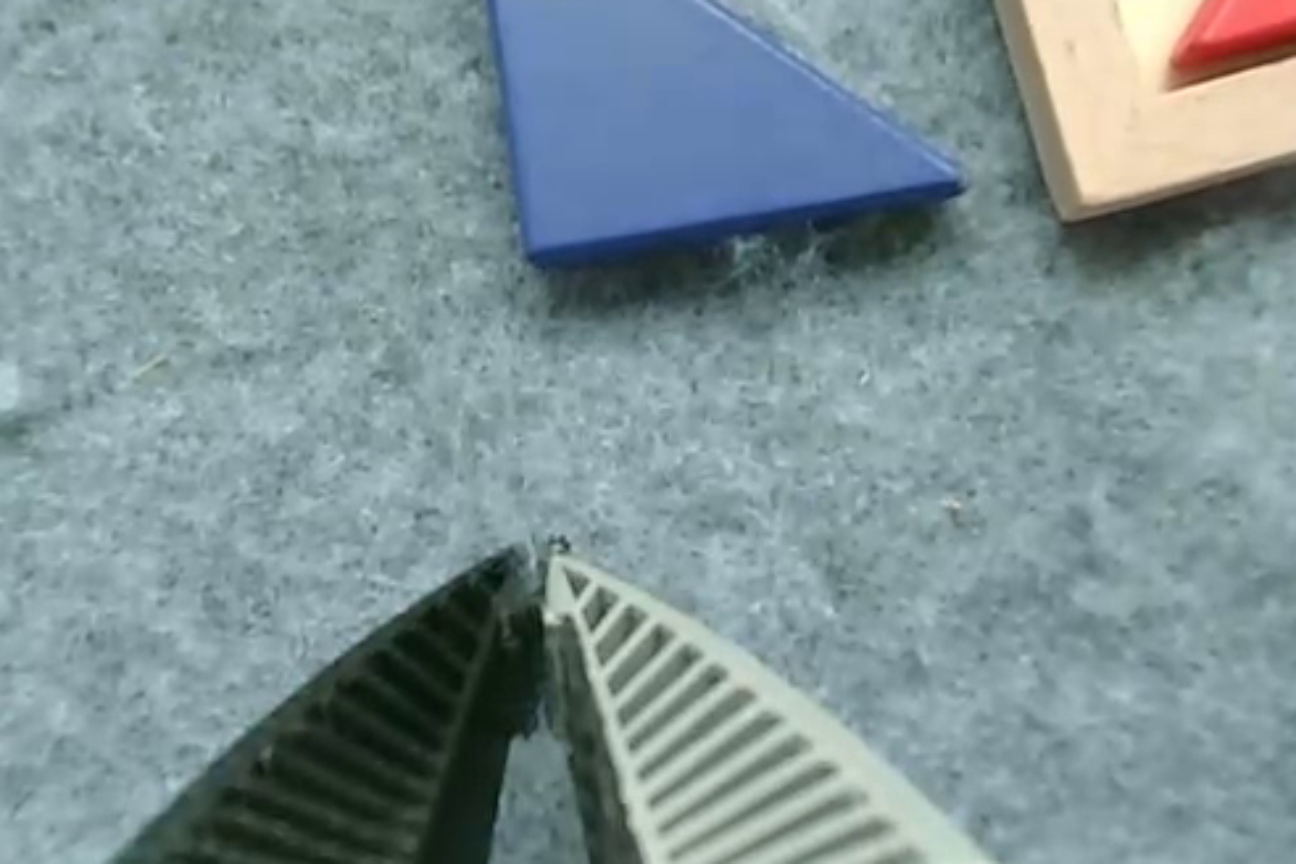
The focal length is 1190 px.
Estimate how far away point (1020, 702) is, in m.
0.13
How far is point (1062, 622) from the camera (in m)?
0.13
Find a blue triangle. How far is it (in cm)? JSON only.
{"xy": [665, 127], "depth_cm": 12.6}
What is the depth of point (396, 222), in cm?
13.8
